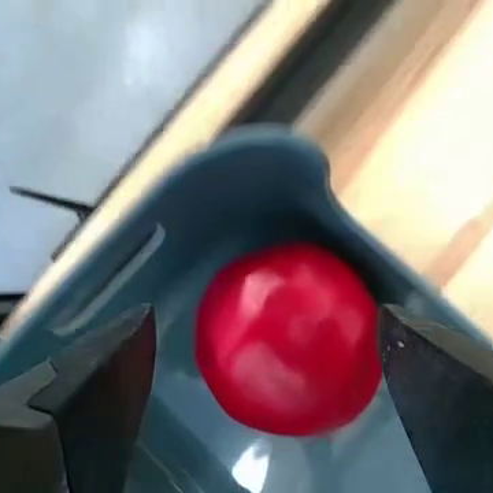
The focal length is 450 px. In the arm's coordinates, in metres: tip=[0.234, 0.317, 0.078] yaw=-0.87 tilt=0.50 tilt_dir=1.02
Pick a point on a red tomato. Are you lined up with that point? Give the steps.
Red tomato: pixel (288, 360)
Where the gripper would land: (279, 323)
Offset right in the picture: about 0.002 m
Offset up in the picture: about -0.011 m
Picture right, in the arm's axes = (cos(yaw), sin(yaw)) = (cos(-0.87), sin(-0.87)) = (0.645, -0.764)
Picture up, in the arm's axes = (-sin(yaw), cos(yaw)) = (0.764, 0.645)
Move = offset right * picture right + offset up * picture up = 0.002 * (0.645, -0.764) + (-0.011) * (0.764, 0.645) = (-0.007, -0.009) m
Target = tip + move = (0.234, 0.317) + (-0.007, -0.009) = (0.227, 0.308) m
Distance to move = sqrt((-0.007)^2 + (-0.009)^2) = 0.011 m
Lined up (within 0.02 m)? 0.011 < 0.02, so yes
